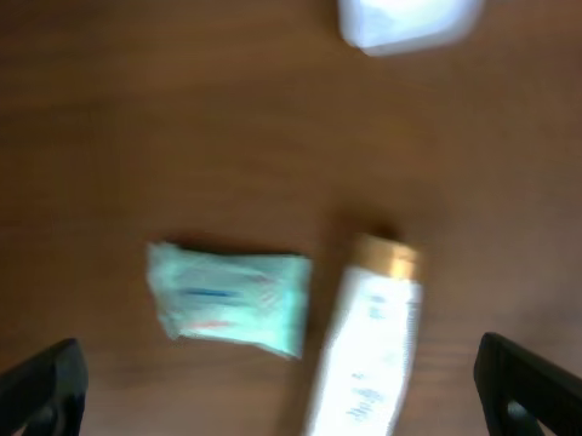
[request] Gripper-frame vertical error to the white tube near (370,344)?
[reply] 14.3 centimeters down
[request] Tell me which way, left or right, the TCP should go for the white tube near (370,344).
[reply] Right
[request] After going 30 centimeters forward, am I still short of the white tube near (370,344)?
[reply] No
